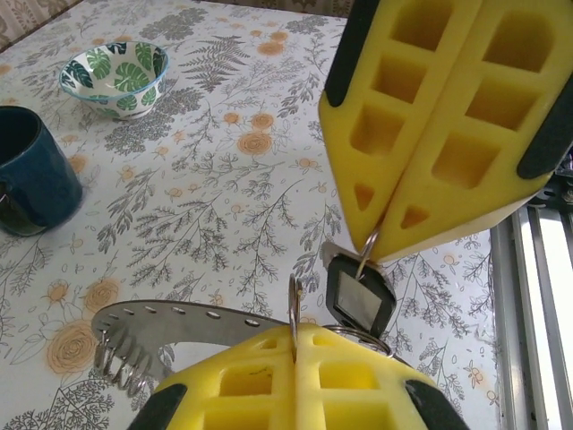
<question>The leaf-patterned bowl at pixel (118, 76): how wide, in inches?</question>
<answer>Approximately 4.6 inches</answer>
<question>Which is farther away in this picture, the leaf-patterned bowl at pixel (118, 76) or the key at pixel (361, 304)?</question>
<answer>The leaf-patterned bowl</answer>
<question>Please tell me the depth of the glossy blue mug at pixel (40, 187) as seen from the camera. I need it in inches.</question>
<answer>Approximately 11.6 inches</answer>
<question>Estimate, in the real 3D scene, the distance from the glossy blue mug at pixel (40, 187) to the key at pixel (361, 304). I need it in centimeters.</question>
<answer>Approximately 30.7 centimeters</answer>
